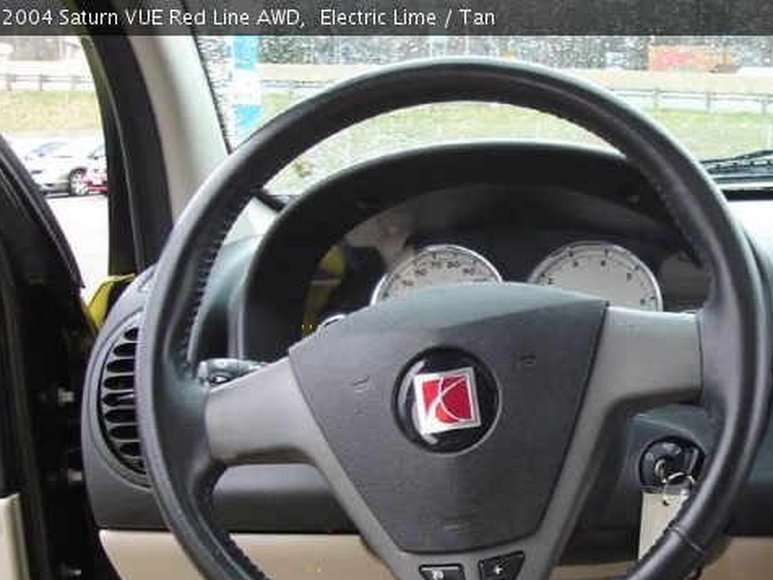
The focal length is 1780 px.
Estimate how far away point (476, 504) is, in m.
1.110
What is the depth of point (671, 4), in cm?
134.3
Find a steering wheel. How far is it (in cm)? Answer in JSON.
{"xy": [458, 405], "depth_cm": 110.9}
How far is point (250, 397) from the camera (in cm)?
113.2
